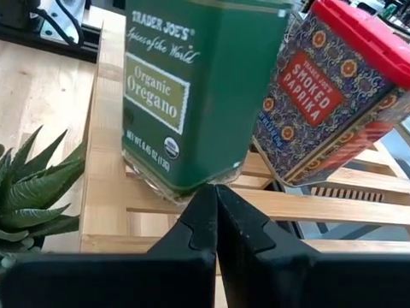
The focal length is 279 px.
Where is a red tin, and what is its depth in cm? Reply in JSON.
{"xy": [333, 94], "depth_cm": 13.1}
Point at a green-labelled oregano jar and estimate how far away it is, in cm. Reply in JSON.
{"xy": [186, 94], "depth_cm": 8.9}
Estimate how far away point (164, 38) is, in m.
0.085
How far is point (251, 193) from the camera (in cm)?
14.7
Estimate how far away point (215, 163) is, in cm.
11.0
